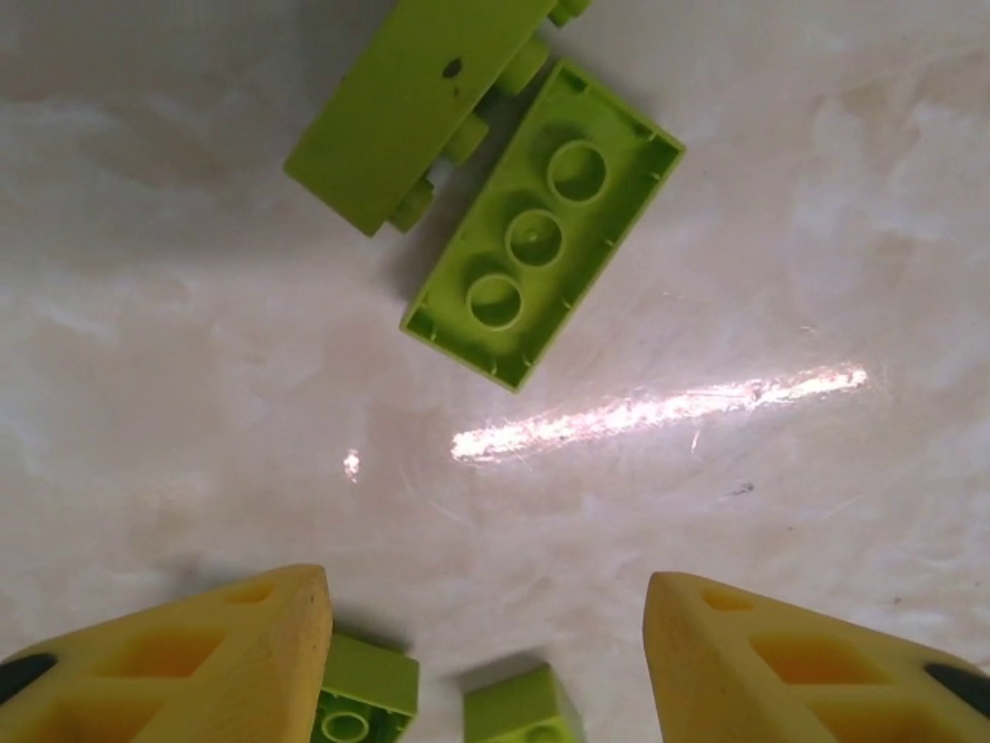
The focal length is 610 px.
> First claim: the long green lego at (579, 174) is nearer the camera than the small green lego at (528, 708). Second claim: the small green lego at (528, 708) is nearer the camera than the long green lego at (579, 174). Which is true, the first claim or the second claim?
the first claim
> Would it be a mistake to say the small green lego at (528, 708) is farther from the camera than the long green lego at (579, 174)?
no
